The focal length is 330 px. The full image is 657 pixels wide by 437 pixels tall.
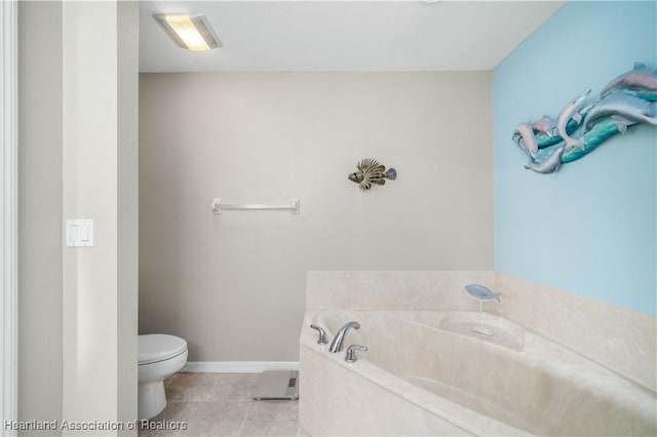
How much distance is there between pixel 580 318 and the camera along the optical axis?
1.71 metres

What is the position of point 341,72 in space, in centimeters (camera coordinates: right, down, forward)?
(10, -115, 261)

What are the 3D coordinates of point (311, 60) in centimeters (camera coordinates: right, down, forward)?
(-12, -116, 243)

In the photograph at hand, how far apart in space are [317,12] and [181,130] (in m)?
1.41

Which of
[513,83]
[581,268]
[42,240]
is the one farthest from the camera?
[513,83]

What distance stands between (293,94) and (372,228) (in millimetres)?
1221

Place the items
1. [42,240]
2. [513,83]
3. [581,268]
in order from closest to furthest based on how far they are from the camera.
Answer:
[42,240] → [581,268] → [513,83]

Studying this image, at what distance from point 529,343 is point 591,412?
52 centimetres

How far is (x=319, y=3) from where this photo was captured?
1.80m

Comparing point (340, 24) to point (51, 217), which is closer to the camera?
point (51, 217)

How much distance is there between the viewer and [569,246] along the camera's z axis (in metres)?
1.78

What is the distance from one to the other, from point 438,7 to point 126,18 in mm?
1566

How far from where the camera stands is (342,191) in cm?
261

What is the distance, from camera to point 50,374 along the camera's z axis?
4.49ft

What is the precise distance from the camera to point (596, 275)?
1605mm

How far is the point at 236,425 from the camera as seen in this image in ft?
6.30

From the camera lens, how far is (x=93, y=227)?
1.39 meters

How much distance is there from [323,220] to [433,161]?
3.19 ft

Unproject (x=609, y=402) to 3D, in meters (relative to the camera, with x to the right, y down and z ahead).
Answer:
(1.17, 0.77, 1.38)

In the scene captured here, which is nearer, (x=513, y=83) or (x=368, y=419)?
(x=368, y=419)

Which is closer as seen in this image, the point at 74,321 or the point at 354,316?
the point at 74,321

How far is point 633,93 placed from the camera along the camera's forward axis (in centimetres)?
134

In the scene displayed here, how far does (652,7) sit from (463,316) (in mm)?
1895
